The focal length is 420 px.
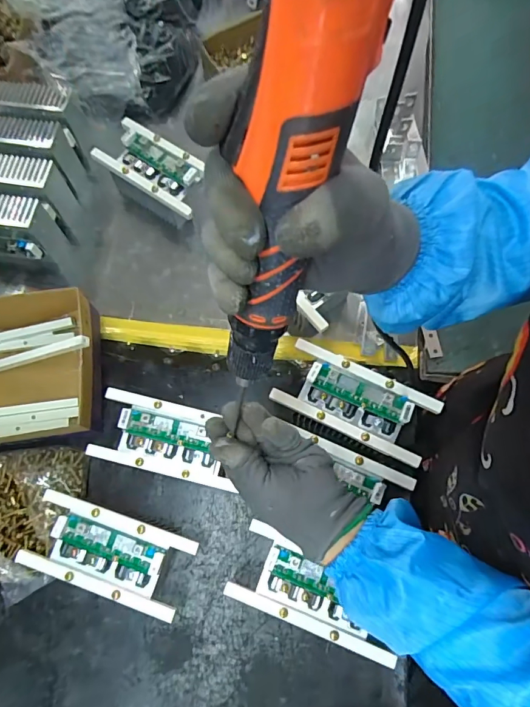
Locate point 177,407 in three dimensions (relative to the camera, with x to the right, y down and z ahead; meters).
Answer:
(-0.102, 0.064, 0.477)

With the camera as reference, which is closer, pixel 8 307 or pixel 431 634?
pixel 431 634

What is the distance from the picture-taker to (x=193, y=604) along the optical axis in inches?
17.81

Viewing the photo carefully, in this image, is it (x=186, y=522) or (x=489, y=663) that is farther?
(x=186, y=522)

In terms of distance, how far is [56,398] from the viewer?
0.52m

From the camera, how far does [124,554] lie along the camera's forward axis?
0.42 m

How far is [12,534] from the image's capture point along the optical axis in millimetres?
457

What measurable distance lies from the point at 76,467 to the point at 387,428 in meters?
0.37

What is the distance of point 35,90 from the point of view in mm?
611

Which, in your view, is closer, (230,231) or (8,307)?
(230,231)

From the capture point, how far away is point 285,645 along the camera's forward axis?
1.432ft

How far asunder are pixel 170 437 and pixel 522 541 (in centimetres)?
34.2

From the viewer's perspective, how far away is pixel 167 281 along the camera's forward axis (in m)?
0.60

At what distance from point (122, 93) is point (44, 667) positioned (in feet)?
2.53

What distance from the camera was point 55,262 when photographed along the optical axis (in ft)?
2.03

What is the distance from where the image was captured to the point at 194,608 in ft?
1.48

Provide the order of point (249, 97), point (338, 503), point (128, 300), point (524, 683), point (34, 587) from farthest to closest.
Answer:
1. point (128, 300)
2. point (34, 587)
3. point (338, 503)
4. point (524, 683)
5. point (249, 97)

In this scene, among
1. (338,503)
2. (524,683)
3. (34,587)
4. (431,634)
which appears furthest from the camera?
(34,587)

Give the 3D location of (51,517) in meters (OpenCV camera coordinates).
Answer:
(-0.241, 0.186, 0.449)

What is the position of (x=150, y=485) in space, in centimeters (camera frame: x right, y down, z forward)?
(-14.1, 16.4, 49.7)

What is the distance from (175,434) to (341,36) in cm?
38.9

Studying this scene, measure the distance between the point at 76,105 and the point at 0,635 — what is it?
69.3 centimetres

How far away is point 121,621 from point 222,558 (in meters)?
0.13
